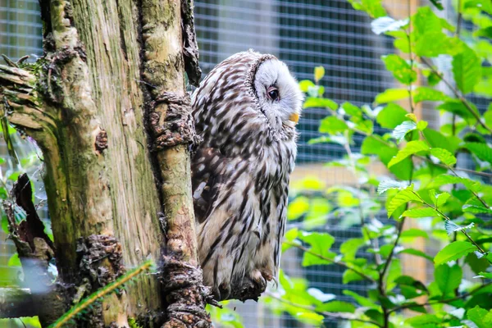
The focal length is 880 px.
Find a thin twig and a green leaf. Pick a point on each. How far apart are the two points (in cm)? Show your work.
Thin twig: at (330, 261), depth ≈ 151.5 cm
Green leaf: at (437, 44), depth ≈ 138.0 cm
Offset in the image plane ≈ 38.5 cm
Depth offset = 151.5 - 138.0 = 13.5 cm
Straight-line distance = √(offset in the image plane² + depth offset²) = √(38.5² + 13.5²) = 40.8 cm
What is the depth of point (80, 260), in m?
0.996
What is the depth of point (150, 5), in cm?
108.2
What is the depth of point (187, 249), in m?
1.065
